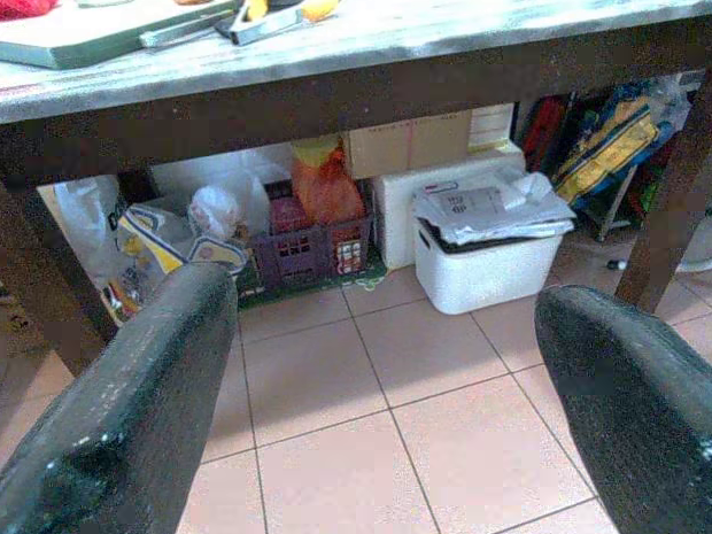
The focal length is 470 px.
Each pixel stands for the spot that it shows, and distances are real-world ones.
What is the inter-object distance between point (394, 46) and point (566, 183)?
2.616ft

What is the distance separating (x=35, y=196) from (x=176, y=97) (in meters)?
0.201

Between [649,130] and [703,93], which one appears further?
[649,130]

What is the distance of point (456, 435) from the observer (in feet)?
2.838

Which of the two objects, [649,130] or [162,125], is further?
[649,130]

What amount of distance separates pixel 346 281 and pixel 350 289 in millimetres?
31

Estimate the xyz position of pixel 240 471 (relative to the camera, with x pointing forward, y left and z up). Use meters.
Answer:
(0.837, 0.207, -0.367)

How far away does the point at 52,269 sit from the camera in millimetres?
526

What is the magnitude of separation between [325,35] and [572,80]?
0.304 meters

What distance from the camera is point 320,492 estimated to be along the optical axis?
0.803m

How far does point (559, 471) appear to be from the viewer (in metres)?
0.807

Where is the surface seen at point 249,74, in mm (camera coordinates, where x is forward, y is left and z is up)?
(431, 98, 179)

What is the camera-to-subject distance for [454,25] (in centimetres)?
49.2

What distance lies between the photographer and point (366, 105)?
1.668 feet

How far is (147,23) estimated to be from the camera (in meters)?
0.503

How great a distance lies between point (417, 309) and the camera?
110.0cm

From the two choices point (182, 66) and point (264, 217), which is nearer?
point (182, 66)

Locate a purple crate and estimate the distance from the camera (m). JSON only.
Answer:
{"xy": [304, 249], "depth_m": 1.110}
